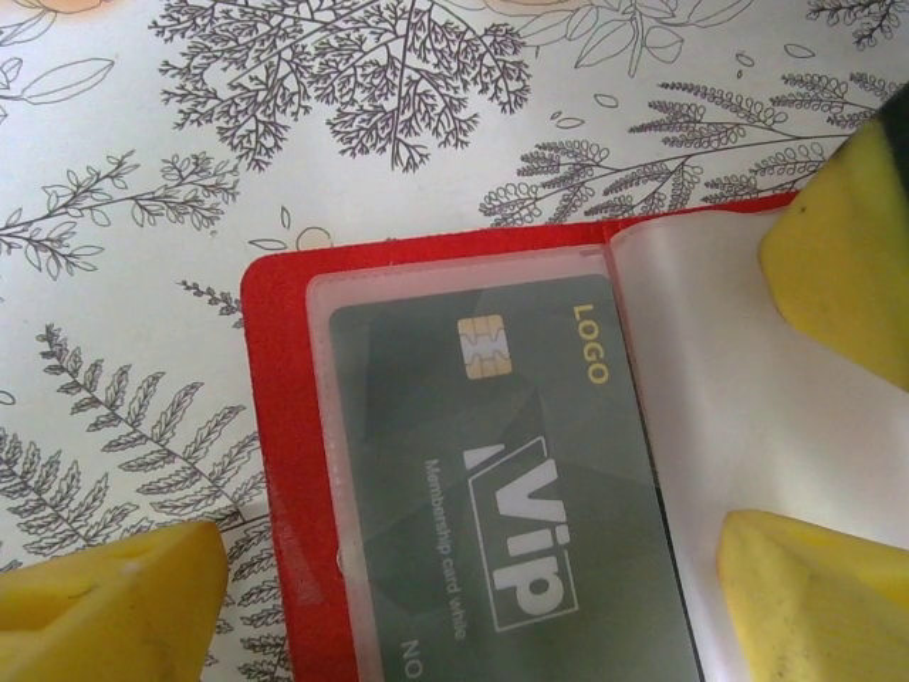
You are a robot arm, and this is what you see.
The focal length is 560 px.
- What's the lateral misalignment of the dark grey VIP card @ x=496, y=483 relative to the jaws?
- Right by 0.5 centimetres.
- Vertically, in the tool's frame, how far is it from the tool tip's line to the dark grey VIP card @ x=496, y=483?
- Up by 0.5 centimetres.
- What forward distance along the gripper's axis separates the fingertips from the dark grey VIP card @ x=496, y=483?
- 1.0 centimetres.
